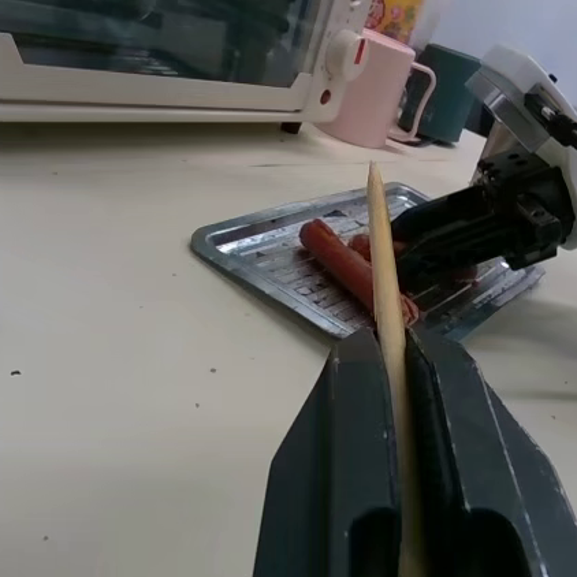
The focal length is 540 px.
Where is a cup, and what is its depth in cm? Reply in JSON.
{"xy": [367, 119], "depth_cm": 55.3}
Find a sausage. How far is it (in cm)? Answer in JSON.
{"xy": [347, 267], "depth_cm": 27.7}
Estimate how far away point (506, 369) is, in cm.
28.0
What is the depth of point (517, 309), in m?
0.345
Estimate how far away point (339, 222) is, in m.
0.355
